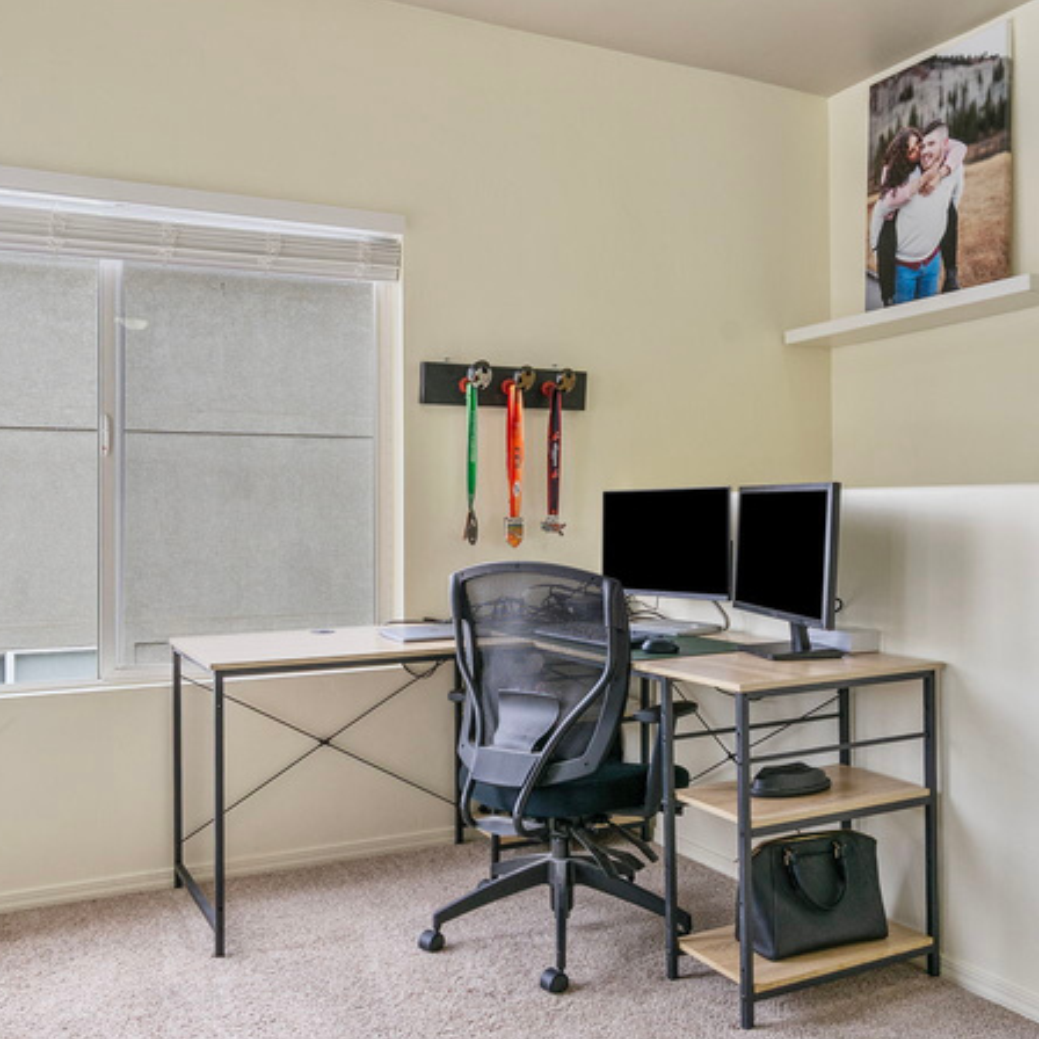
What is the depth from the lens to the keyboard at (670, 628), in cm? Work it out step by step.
Edge pixels: (630, 631), (719, 623)
True size across the line of sight ≈ 28.4 cm
Size in pixels = √((719 - 630)² + (631 - 623)²) = 89 px
Focal length ≈ 1120 px
Distance from the camera = focal length × true size / size in pixels = 1120 × 28.4 / 89 = 357.4 cm
